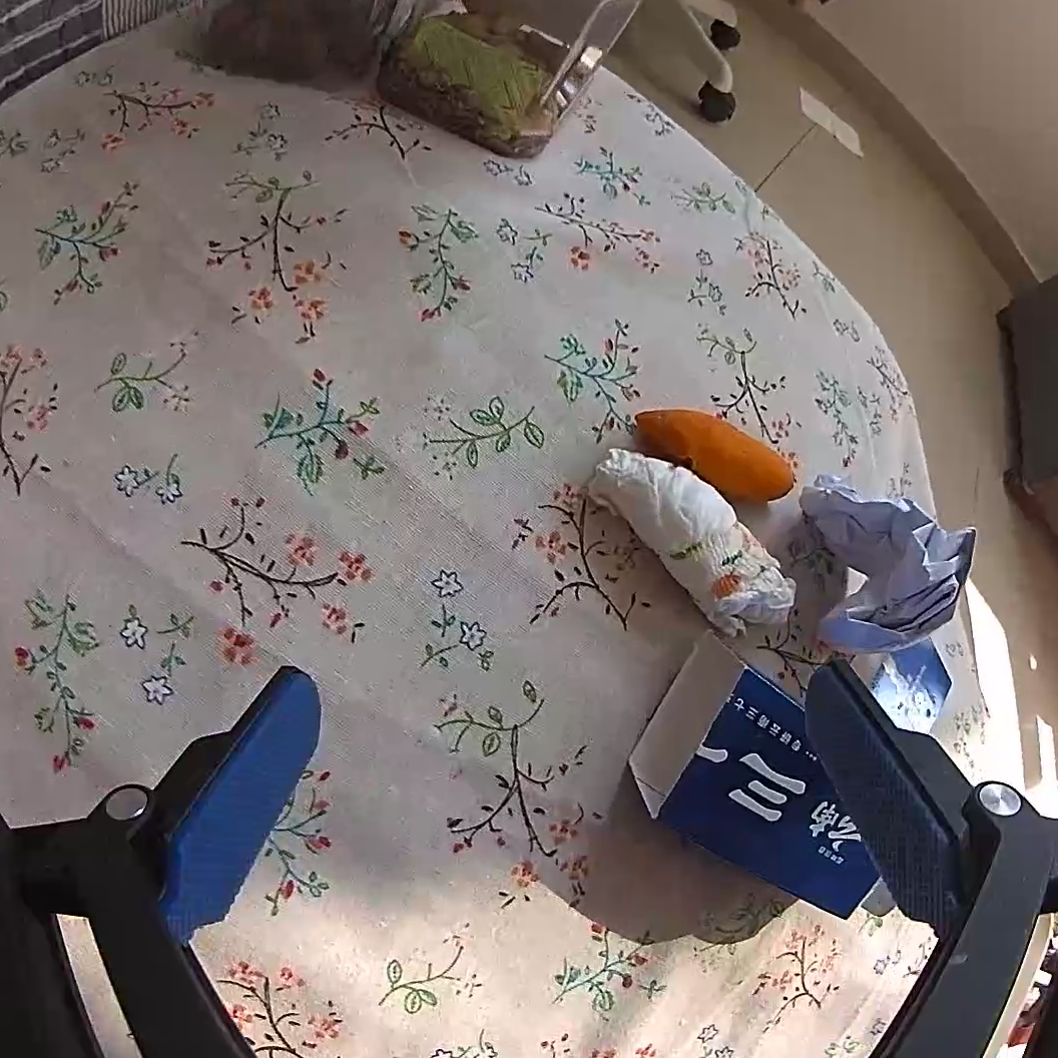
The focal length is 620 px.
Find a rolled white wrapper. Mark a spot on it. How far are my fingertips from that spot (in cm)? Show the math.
Where the fingertips would meet: at (562, 664), depth ≈ 13.1 cm
Rolled white wrapper: at (691, 542), depth ≈ 20.7 cm
Forward = object depth - fingertip depth = 20.7 - 13.1 = 7.6 cm
Right of the fingertips ≈ 4.4 cm
Down from the fingertips ≈ -2.1 cm
Total distance = √(forward² + right² + down²) = √(7.6² + 4.4² + (-2.1)²) = 9.0 cm
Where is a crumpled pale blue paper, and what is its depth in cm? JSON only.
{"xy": [887, 572], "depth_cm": 22.0}
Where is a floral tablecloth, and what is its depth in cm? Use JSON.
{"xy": [175, 402], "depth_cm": 17.1}
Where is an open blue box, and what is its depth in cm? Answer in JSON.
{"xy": [761, 792], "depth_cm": 17.3}
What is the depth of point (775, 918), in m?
0.201
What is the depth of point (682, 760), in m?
0.176
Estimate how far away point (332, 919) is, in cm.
14.8
